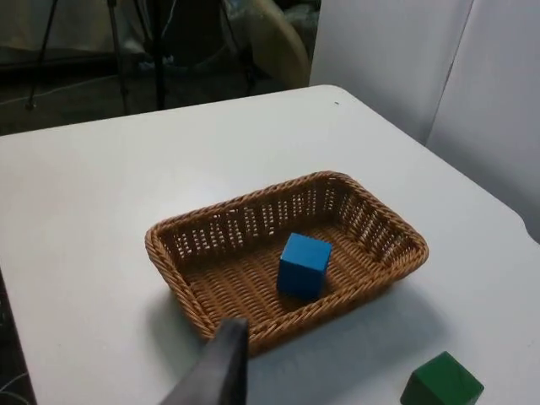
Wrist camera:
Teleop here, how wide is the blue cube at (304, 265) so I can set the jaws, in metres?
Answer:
0.051 metres or so.
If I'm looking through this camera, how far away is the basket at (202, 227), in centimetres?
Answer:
Maybe 61.7 centimetres.
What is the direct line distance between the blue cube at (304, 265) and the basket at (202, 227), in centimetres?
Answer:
Estimated: 13.7 centimetres.
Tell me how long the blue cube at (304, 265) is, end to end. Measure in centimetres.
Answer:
It's about 7.1 centimetres long.
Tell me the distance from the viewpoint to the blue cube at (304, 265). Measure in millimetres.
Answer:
564 millimetres, roughly.
